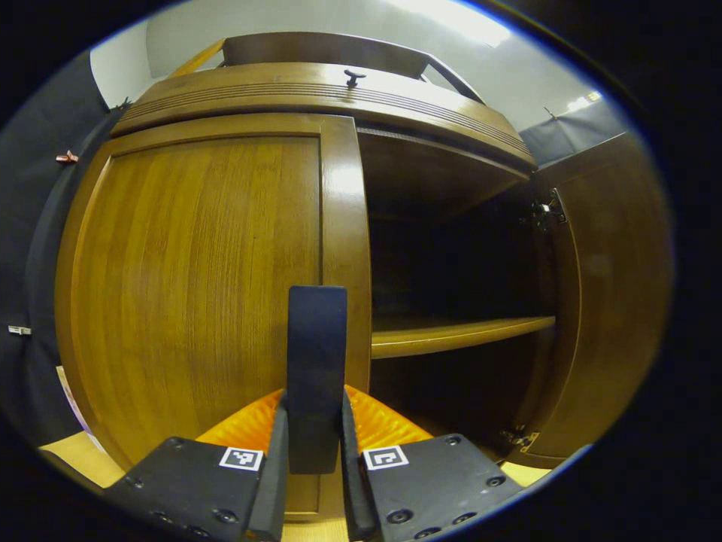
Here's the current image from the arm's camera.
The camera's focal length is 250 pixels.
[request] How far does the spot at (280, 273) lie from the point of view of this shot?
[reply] The depth is 15.5 cm.
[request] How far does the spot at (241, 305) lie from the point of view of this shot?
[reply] The depth is 14.4 cm.
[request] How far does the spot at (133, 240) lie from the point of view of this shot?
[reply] The depth is 12.2 cm.
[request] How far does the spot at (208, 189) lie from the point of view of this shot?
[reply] The depth is 14.6 cm.
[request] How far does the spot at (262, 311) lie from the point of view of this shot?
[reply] The depth is 14.8 cm.
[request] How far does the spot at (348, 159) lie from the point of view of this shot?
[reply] The depth is 17.9 cm.
